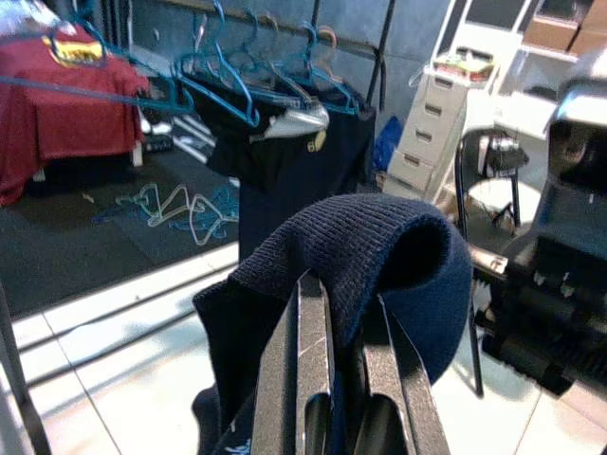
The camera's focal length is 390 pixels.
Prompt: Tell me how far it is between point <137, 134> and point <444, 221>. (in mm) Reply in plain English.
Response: Point <444, 221> lies at a distance from point <137, 134> of about 1684 millimeters.

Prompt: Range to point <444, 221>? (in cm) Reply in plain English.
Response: The camera sees point <444, 221> at a depth of 9.0 centimeters.

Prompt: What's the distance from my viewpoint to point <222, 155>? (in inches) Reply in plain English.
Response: The camera is separated from point <222, 155> by 36.3 inches.

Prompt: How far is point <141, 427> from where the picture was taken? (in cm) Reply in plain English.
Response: From the viewpoint of this photo, point <141, 427> is 87.4 centimeters away.

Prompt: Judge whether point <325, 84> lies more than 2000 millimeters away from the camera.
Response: No

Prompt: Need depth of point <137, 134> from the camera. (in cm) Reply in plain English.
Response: The camera sees point <137, 134> at a depth of 156.2 centimeters.

